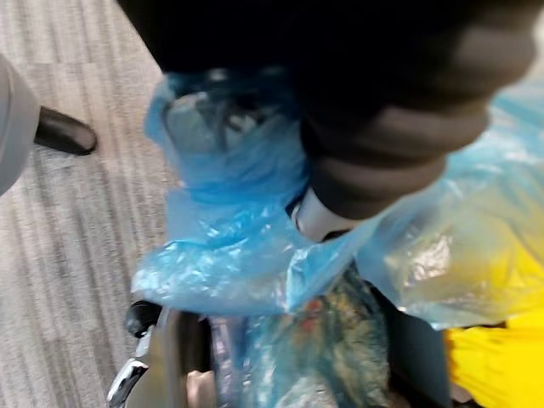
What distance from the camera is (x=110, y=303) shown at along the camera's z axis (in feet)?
1.642

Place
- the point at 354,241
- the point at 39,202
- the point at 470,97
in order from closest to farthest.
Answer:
1. the point at 470,97
2. the point at 354,241
3. the point at 39,202

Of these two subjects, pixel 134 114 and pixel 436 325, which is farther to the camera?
pixel 134 114

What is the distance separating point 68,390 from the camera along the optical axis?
0.478 meters

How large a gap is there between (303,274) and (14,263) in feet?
1.963

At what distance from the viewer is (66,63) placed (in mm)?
477

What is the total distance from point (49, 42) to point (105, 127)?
17.6cm

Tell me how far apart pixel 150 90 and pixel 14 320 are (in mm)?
500

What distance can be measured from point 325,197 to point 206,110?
0.054 m

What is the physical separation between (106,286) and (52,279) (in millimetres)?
92

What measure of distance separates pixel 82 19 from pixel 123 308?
0.567 m

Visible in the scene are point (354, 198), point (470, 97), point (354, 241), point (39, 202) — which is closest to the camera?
point (470, 97)

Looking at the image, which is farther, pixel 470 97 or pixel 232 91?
pixel 232 91

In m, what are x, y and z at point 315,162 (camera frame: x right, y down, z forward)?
(0.011, -0.014, 0.075)

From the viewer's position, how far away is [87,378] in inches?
19.18

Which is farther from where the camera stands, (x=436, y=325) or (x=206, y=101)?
(x=436, y=325)

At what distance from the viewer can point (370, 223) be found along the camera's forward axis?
0.117 meters

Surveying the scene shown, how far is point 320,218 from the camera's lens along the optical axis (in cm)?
9.2

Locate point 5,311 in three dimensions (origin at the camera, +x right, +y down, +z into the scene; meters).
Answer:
(-0.492, 0.179, 0.451)

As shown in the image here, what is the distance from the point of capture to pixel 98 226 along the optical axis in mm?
495

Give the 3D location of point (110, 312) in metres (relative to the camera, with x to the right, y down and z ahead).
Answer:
(-0.331, 0.196, 0.500)

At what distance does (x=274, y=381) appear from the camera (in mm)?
178

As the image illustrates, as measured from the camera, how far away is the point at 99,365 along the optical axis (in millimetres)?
494
